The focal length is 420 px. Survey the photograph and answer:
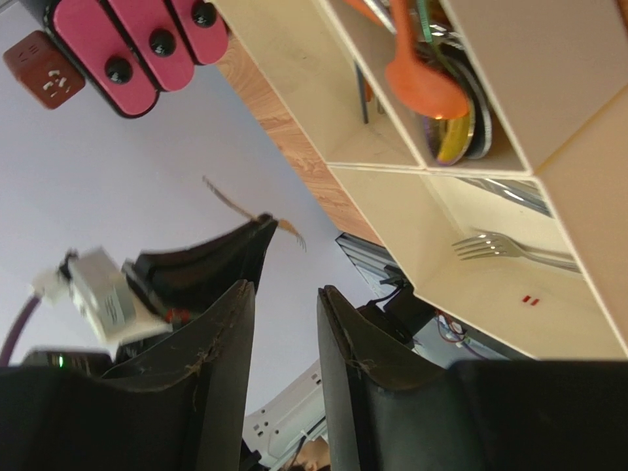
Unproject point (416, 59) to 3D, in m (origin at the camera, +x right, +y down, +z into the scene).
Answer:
(0.042, -0.074, 0.179)

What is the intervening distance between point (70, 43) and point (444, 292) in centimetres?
44.0

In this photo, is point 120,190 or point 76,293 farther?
point 120,190

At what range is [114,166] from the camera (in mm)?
769

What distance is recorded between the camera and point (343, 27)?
21.4 centimetres

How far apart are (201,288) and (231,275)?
37 millimetres

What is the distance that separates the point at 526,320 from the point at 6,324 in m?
0.843

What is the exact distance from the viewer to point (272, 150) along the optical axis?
34.16 inches

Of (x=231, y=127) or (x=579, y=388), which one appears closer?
(x=579, y=388)

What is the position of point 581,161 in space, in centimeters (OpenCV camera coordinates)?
(11.6, -3.2, 19.1)

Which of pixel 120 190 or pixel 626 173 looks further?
pixel 120 190

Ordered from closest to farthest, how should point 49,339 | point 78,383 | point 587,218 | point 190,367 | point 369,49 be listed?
point 78,383 < point 190,367 < point 587,218 < point 369,49 < point 49,339

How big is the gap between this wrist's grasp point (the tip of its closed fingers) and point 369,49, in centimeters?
13.9

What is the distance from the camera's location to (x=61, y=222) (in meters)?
0.749

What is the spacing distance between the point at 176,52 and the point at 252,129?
1.163ft

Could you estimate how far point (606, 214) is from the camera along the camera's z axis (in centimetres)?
20.2

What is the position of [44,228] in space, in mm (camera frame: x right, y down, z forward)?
(-498, -13, 739)

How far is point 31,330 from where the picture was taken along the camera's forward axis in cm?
75.5

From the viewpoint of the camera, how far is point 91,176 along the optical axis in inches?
29.80

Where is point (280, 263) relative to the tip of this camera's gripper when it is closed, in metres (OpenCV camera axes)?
(-0.063, 0.044, 0.763)

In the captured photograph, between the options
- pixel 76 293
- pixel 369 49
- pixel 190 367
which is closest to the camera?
pixel 190 367

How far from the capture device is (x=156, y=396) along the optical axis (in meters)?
0.045

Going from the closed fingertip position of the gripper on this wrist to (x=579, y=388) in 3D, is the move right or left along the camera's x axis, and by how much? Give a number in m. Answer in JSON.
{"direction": "right", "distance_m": 0.032}

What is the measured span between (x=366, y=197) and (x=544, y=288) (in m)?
0.163

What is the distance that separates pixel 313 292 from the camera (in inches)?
37.46

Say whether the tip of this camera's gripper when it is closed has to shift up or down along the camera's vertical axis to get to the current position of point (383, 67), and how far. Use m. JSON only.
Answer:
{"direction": "up", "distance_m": 0.105}

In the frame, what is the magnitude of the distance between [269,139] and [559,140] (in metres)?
0.724
